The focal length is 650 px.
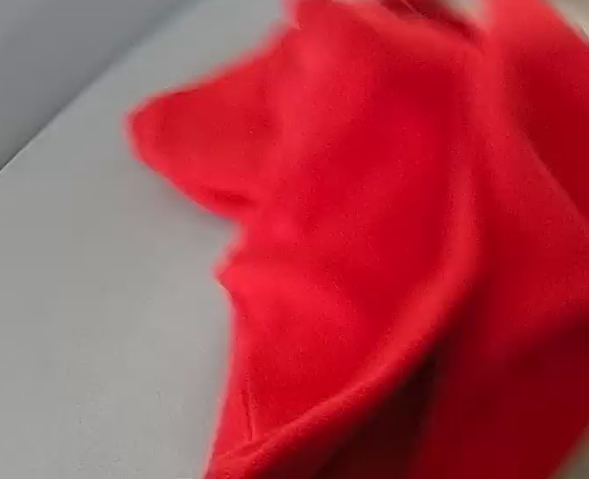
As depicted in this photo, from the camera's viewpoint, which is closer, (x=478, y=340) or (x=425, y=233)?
(x=478, y=340)

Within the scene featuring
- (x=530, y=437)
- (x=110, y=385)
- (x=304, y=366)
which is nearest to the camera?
(x=530, y=437)

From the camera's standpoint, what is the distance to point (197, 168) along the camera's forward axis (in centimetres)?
40.4

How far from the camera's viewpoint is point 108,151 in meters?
0.500

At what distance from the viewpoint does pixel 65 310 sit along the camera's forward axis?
383 mm

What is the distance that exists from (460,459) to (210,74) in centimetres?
37.6

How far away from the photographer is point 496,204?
0.204 metres

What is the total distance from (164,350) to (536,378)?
19.1 cm

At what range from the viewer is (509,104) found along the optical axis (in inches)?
8.49

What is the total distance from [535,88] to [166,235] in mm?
238

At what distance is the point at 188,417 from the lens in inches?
11.07

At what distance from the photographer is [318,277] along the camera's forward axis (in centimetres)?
23.8

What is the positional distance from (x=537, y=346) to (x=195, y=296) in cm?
19.5

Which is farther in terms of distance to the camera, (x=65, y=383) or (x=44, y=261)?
(x=44, y=261)

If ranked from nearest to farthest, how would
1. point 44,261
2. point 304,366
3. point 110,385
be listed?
point 304,366
point 110,385
point 44,261

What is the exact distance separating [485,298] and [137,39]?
0.545m

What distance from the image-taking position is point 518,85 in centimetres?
22.2

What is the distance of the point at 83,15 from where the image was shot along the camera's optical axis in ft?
2.035

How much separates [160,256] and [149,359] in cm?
7.6

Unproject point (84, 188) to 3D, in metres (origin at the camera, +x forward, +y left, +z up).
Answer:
(0.479, 0.160, 0.042)

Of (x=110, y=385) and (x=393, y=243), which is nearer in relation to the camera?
(x=393, y=243)

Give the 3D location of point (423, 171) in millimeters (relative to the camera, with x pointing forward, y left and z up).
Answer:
(234, -47, 26)

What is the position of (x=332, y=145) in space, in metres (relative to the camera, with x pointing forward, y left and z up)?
(0.251, -0.015, 0.037)
